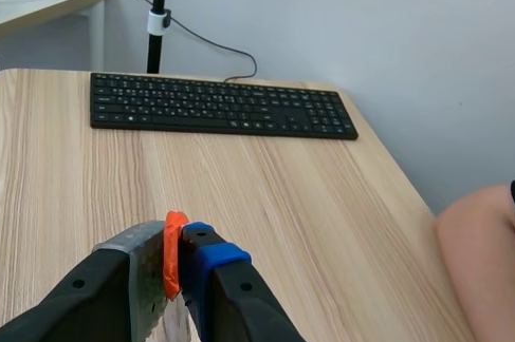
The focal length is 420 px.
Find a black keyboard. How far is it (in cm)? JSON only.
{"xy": [127, 102], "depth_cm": 59.3}
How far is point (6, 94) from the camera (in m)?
0.577
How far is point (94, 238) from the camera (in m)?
0.450
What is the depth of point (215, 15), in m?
0.797
